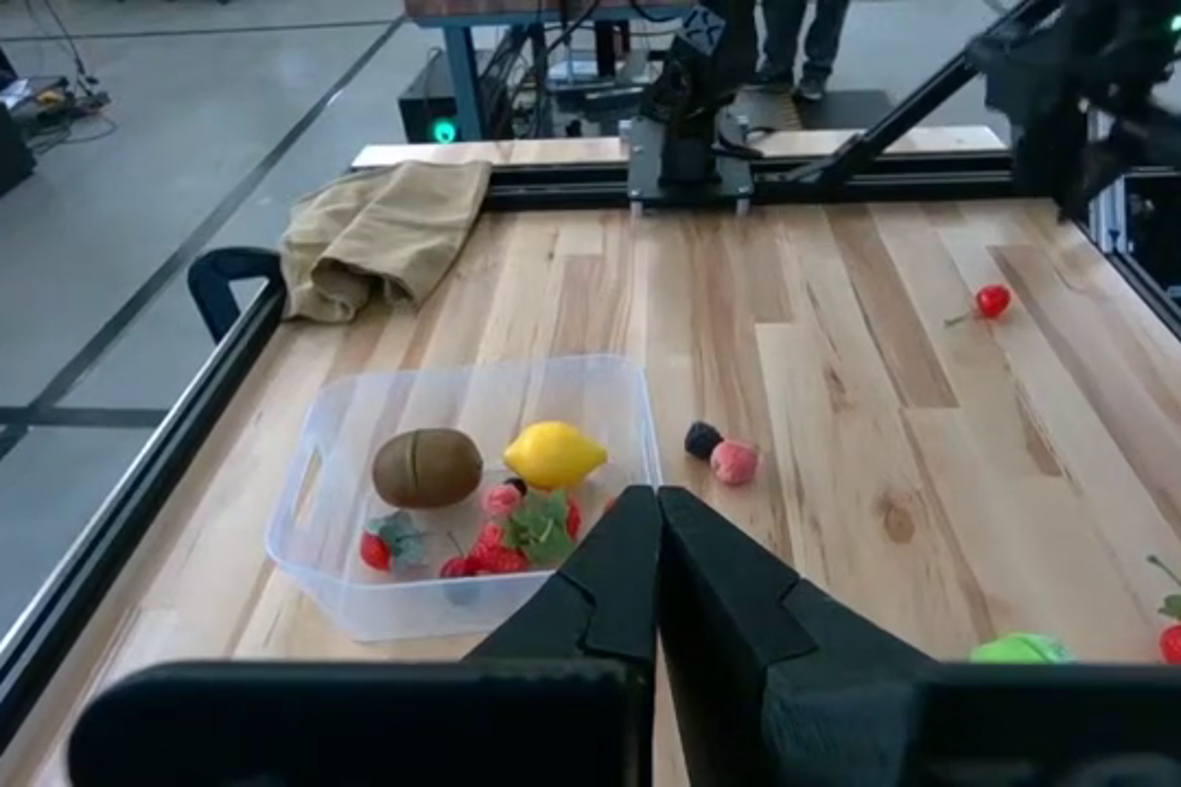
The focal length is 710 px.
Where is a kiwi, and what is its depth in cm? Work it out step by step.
Pixel: (429, 457)
Opposite edges: (372, 468), (482, 468)
Size in pixels = 482 - 372 = 110 px
True size ≈ 6.5 cm
Depth = focal length × true size / size in pixels = 710 × 6.5 / 110 = 42.0 cm
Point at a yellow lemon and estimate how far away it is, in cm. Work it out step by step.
Pixel: (556, 455)
Opposite edges: (525, 430), (581, 479)
Size in pixels = √((581 - 525)² + (479 - 430)²) = 74 px
True size ≈ 4.6 cm
Depth = focal length × true size / size in pixels = 710 × 4.6 / 74 = 44.1 cm
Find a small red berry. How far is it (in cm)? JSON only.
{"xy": [370, 549], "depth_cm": 41.6}
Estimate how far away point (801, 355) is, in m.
0.567
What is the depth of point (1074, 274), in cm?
63.9
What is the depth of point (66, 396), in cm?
192.0
